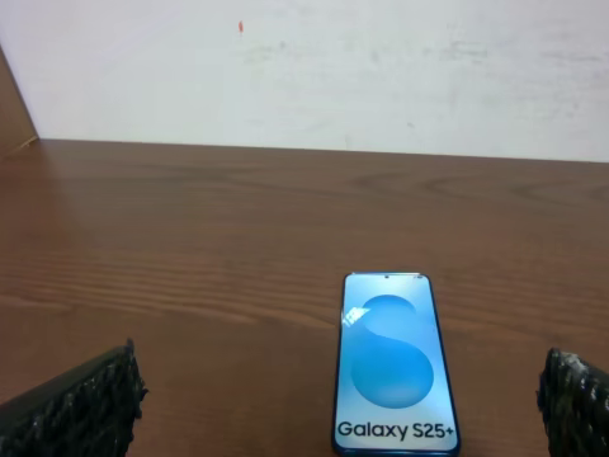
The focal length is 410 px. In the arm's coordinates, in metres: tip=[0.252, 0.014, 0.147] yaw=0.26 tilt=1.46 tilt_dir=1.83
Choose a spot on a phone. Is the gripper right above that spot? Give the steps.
Phone: pixel (393, 406)
Where the gripper would land: below the image
Offset right in the image ≈ 0.031 m
Offset up in the image ≈ 0.093 m
Image right, in the arm's axes = (cos(yaw), sin(yaw)) = (cos(0.26), sin(0.26)) = (0.966, 0.257)
Image up, in the arm's axes = (-sin(yaw), cos(yaw)) = (-0.257, 0.966)
Move = offset right · image right + offset up · image up = 0.031 · (0.966, 0.257) + 0.093 · (-0.257, 0.966) = (0.006, 0.098) m
Goal = tip + move = (0.252, 0.014) + (0.006, 0.098) = (0.258, 0.112) m
Distance to move = √(0.006² + 0.098²) = 0.098 m
Lined up (within 0.02 m)? 0.098 ≥ 0.02, so no
